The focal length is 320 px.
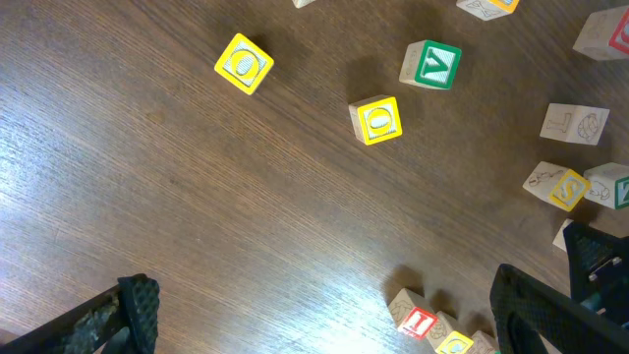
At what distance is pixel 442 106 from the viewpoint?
27.6 centimetres

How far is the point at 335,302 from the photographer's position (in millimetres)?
320

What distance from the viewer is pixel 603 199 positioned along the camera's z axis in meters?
0.296

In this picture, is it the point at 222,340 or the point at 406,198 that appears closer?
the point at 406,198

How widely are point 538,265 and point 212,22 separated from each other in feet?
1.282

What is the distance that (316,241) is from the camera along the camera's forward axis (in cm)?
29.8

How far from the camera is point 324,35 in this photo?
24.8cm

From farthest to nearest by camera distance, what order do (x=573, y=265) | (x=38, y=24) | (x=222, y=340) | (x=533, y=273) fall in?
(x=533, y=273), (x=222, y=340), (x=573, y=265), (x=38, y=24)

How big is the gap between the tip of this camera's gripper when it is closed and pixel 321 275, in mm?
223

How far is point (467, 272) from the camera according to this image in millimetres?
329

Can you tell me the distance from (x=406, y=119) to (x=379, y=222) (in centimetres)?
9.8

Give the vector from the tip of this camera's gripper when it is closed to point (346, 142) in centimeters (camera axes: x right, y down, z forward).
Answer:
(2.7, -6.4, 17.9)

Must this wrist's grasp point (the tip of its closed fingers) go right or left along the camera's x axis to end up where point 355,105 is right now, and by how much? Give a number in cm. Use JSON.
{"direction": "right", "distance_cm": 3.2}

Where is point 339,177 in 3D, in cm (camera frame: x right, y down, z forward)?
(2.1, 0.0, 28.3)

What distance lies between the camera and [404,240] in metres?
0.309

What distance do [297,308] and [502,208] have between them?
22.6 cm

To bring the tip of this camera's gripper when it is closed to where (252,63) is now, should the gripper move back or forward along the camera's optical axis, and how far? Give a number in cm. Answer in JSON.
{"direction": "forward", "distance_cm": 12.4}

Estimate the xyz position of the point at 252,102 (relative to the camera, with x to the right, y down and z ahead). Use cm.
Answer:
(-5.1, -6.0, 25.6)

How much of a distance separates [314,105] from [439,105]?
4.28 inches

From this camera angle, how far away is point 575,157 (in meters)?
0.306

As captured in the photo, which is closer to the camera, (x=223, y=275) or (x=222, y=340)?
(x=223, y=275)

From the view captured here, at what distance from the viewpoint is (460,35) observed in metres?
0.261

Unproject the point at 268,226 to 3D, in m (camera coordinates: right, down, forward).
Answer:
(-0.042, 0.044, 0.288)

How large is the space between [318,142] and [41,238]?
0.248 metres

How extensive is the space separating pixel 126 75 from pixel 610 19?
0.378 metres

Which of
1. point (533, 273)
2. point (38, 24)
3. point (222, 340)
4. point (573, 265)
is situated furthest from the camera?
point (533, 273)

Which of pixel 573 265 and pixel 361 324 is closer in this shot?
pixel 573 265
